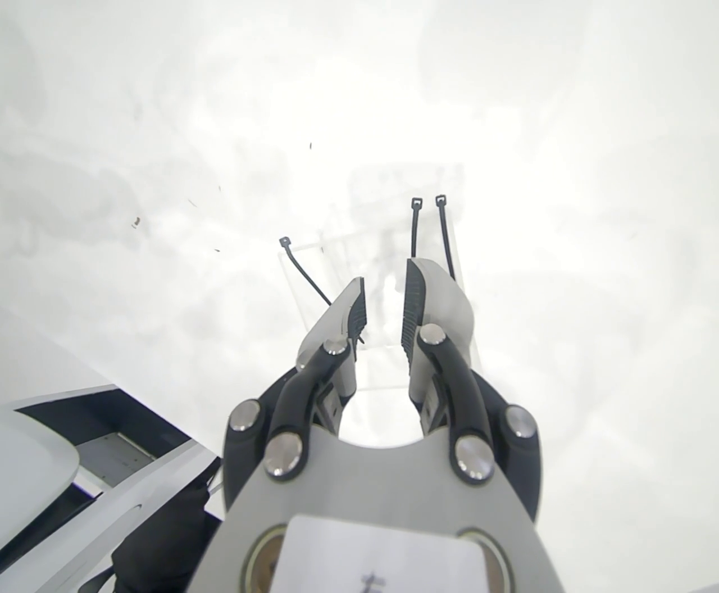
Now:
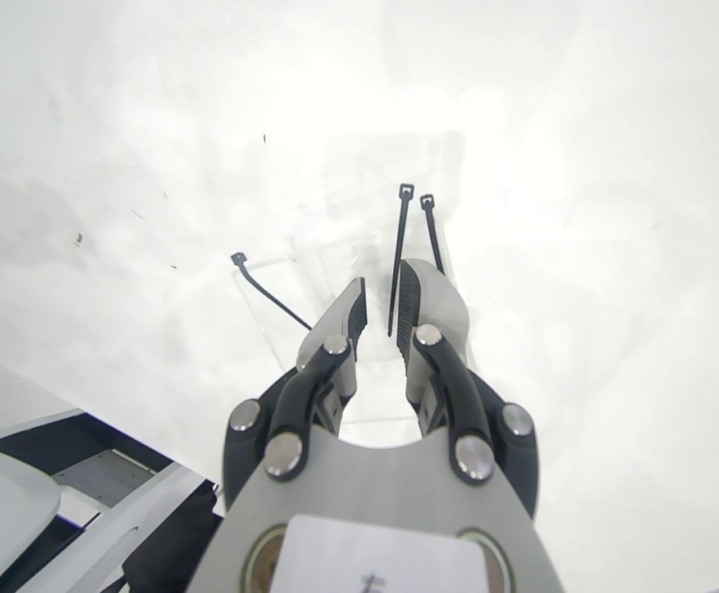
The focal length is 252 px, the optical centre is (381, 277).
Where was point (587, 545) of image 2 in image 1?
[574, 539]
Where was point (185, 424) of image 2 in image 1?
[204, 399]
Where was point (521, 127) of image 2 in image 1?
[521, 147]
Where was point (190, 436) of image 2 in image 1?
[207, 411]
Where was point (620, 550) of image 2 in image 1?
[607, 547]
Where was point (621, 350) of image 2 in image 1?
[605, 344]
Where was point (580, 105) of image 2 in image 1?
[569, 133]
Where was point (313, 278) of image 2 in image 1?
[337, 266]
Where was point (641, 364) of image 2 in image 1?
[623, 357]
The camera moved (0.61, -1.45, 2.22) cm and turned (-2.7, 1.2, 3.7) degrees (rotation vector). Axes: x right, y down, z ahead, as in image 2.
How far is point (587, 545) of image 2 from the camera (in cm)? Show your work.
Match in image 1: (574, 539)
Lens distortion: small
Without the rotation = (574, 539) rotated by (2.7, -1.2, -3.7) degrees = (573, 500)
Shift in y = 500 - 545 = -45 px
Pixels from centre = 500 - 277 = 223 px
Depth = (focal length * move down - pixels from centre * move ahead) / shift = (252 * (-1.45) - 223 * 2.22) / (-45) = (-365.4 - 495.06) / (-45) = -860.46 / (-45) = 19.1 cm
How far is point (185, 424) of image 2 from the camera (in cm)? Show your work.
Match in image 1: (204, 399)
Lens distortion: small
Without the rotation = (204, 399) rotated by (2.7, -1.2, -3.7) degrees = (208, 397)
Shift in y = 397 - 424 = -27 px
Pixels from centre = 397 - 277 = 120 px
Depth = (focal length * move down - pixels from centre * move ahead) / shift = (252 * (-1.45) - 120 * 2.22) / (-27) = (-365.4 - 266.4) / (-27) = -631.8 / (-27) = 23.4 cm
